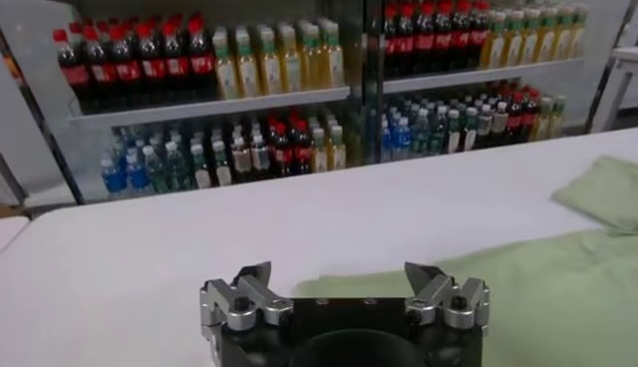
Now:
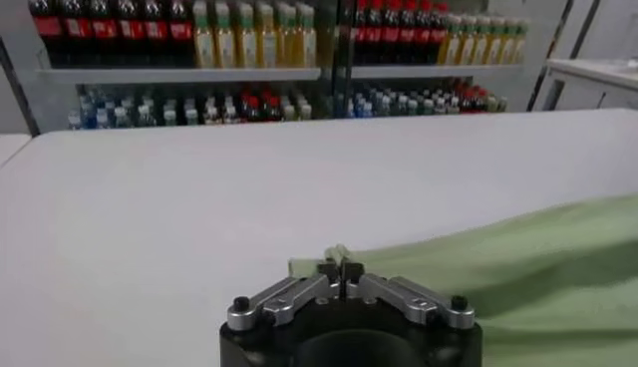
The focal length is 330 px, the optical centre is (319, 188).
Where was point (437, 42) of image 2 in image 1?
[478, 44]
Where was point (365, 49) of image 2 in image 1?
[396, 61]
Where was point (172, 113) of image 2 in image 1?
[199, 147]
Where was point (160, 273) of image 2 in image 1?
out of view
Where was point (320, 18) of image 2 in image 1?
[345, 33]
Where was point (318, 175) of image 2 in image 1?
[345, 256]
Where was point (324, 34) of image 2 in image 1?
[351, 49]
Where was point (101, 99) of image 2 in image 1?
[132, 136]
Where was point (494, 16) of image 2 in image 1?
[545, 7]
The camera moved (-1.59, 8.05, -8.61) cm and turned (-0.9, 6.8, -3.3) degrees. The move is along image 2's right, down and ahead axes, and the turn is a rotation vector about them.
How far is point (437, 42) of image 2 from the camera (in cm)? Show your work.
Match in image 1: (478, 44)
Lens distortion: small
Corrected for the turn = (478, 44) rotated by (0.9, -6.8, 3.3) degrees = (441, 53)
Parallax in y = 53 - 42 = 11 px
Pixels from centre = 53 - 188 = -135 px
Depth = (focal length * move down - pixels from centre * move ahead) / parallax = (330 * 8.05 - (-135) * (-8.61)) / 11 = (2656.5 - 1162.35) / 11 = 1494.15 / 11 = 135.8 cm
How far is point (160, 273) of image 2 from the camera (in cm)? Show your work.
Match in image 1: out of view, so can't triangulate
Estimated depth: about 26.8 cm
